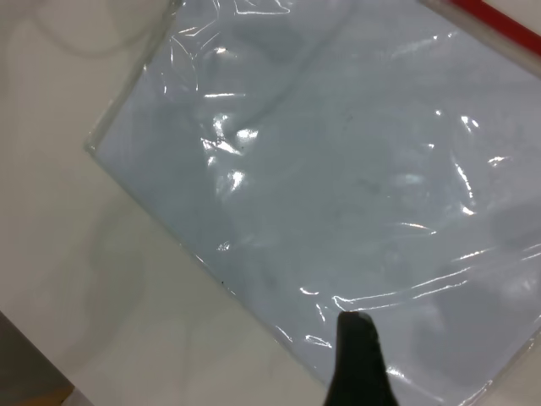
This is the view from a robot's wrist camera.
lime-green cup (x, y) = not found
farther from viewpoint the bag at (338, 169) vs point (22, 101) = point (22, 101)
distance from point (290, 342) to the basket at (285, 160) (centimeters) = basket not visible
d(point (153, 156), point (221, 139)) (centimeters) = 5.5
